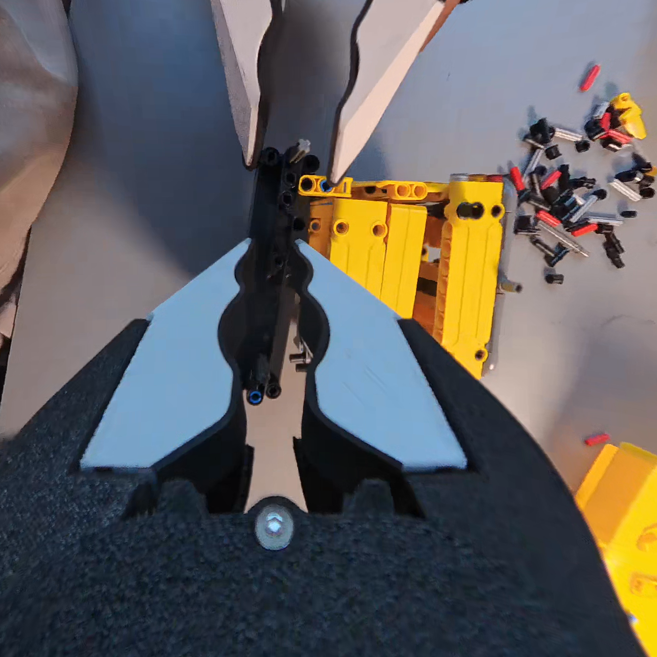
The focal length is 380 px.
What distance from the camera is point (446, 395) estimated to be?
8.1cm

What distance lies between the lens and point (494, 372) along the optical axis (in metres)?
0.295

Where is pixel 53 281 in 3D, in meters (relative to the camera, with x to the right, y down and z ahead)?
(-0.183, -0.032, 0.227)

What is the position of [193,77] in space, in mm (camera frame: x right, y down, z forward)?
(-87, -162, 216)

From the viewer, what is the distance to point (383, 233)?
160mm

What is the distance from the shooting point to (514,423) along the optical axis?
0.078m

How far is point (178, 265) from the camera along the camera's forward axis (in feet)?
0.787

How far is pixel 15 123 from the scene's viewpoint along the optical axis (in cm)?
16.4

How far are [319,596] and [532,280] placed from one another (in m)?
0.283

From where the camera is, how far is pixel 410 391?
81mm

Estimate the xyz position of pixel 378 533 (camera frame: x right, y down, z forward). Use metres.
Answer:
(0.006, 0.027, 0.056)

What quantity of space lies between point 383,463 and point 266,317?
0.091 meters

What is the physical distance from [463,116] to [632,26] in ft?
0.421

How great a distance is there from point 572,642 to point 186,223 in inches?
9.61

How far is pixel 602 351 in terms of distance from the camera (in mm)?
306

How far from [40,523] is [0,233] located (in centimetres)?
22.9

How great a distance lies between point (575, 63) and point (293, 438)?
31.9 cm

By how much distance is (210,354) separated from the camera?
0.083 metres
